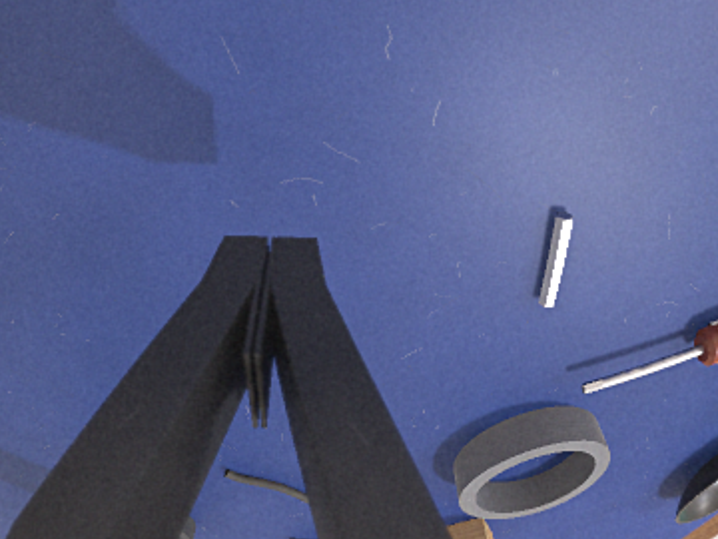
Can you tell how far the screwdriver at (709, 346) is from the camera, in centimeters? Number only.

19.8

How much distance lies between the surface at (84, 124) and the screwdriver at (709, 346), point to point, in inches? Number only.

11.9

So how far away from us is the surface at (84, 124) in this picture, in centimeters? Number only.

13.6

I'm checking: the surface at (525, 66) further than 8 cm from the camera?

yes

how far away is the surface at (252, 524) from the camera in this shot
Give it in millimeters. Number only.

318

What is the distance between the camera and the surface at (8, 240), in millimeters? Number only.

162

